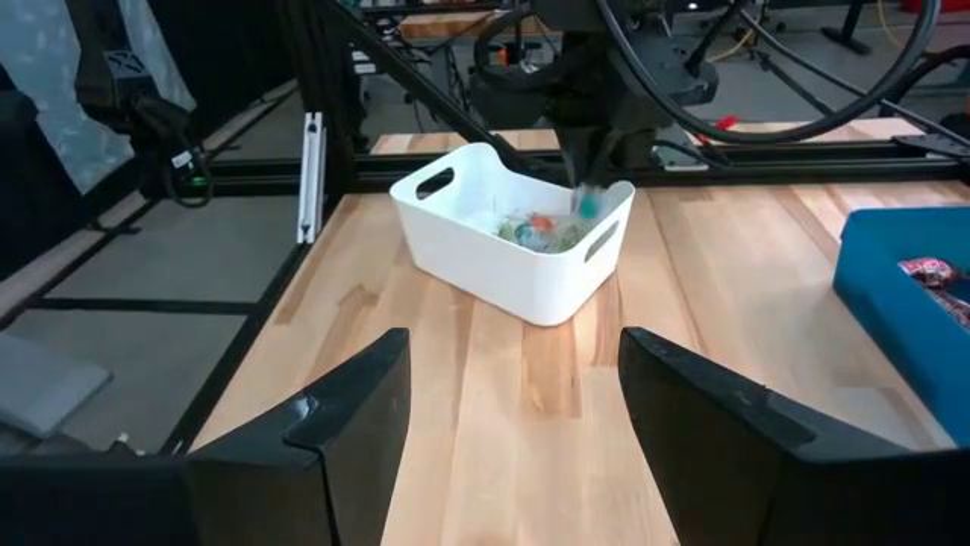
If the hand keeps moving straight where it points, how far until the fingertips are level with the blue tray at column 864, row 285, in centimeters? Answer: 25.8 cm
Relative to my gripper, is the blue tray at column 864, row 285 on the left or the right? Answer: right
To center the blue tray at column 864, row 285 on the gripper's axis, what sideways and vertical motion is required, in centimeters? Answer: right 28.6 cm, down 9.0 cm
